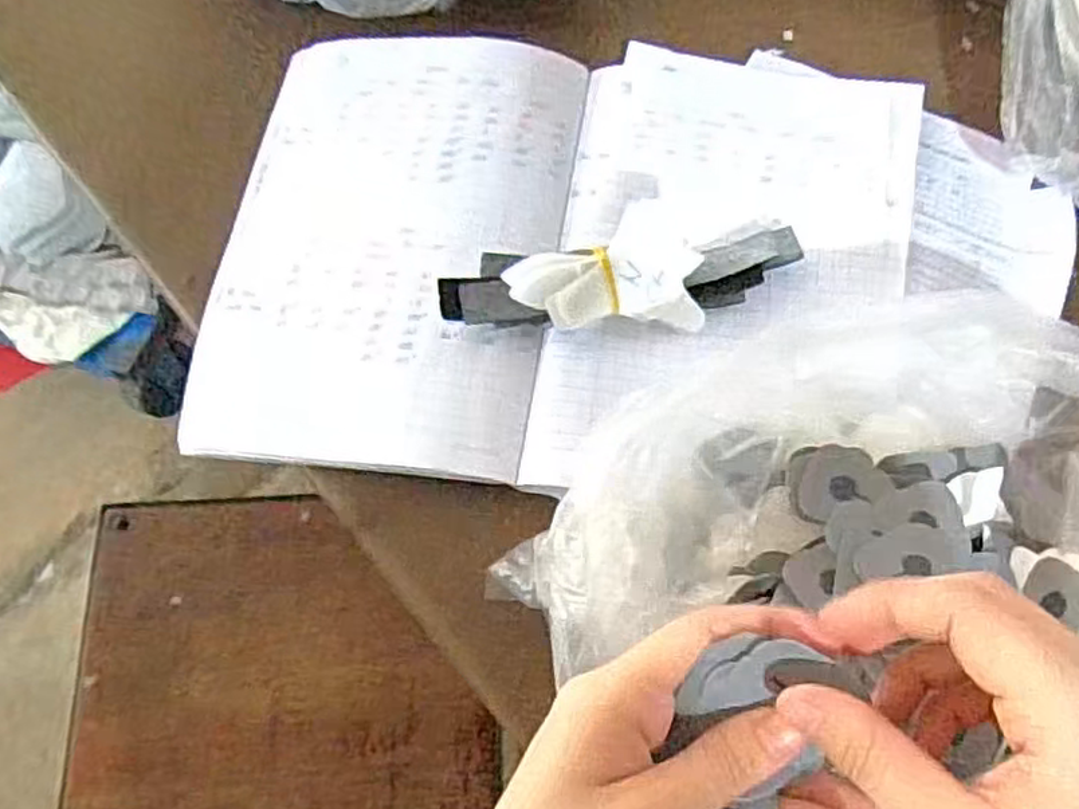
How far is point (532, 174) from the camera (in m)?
0.431
